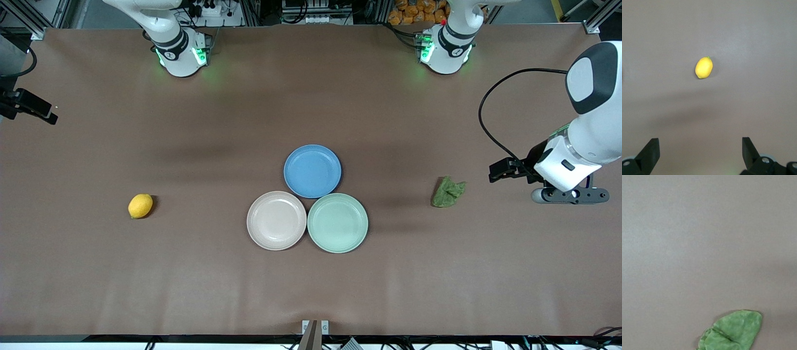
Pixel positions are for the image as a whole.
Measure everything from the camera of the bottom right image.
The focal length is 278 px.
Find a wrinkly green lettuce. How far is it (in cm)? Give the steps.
Location: (728, 341)
Endpoints: (710, 328), (750, 348)
Size in pixels = √((750 − 710)² + (348 − 328)²) = 45 px
Real size ≈ 7.9 cm
Distance from the camera = focal length × real size / size in pixels = 278 × 7.9 / 45 = 48.8 cm
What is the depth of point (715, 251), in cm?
47.3
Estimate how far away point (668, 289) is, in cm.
48.1
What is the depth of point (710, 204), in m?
0.46
